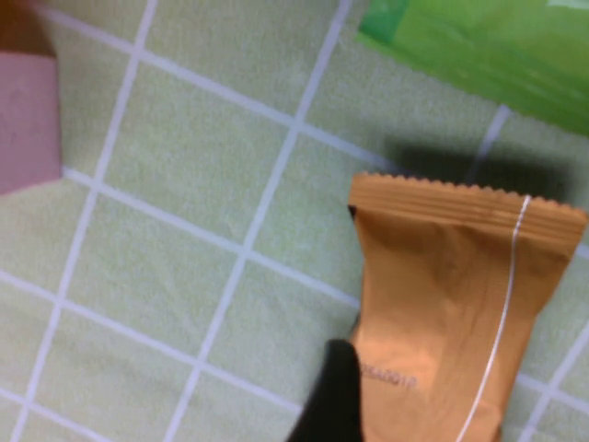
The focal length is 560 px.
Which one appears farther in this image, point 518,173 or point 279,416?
point 279,416

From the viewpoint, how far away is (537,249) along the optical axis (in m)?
0.14

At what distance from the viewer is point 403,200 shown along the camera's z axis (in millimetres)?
140

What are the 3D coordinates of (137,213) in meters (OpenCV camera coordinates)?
(-0.046, -0.006, 0.165)

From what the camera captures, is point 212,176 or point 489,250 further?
point 212,176

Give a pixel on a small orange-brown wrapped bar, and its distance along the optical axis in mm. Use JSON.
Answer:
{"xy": [460, 314], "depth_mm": 137}

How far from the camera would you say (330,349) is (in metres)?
0.11

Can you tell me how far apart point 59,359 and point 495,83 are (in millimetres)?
152

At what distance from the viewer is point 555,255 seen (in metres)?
0.14

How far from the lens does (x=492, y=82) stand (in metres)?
0.14

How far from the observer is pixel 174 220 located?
164mm

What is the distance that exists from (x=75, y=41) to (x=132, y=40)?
0.02 metres

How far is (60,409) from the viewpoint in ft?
0.60

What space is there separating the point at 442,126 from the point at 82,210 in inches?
4.17

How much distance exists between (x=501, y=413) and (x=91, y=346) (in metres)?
0.12

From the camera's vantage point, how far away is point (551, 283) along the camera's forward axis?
13.7cm

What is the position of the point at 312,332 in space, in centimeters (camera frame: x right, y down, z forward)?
(0.6, 3.0, 16.6)
